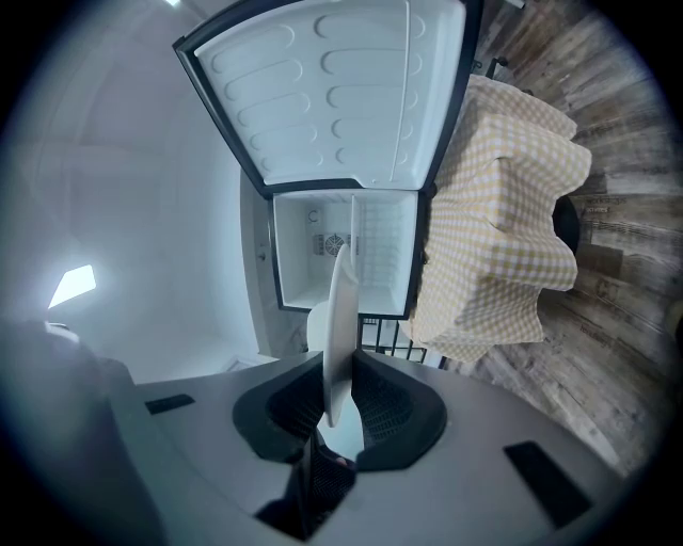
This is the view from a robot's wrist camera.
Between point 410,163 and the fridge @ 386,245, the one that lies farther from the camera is the fridge @ 386,245.
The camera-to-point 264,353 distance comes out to 1.87m.
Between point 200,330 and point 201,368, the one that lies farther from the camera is point 200,330.
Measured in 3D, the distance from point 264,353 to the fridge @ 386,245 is 2.06m.
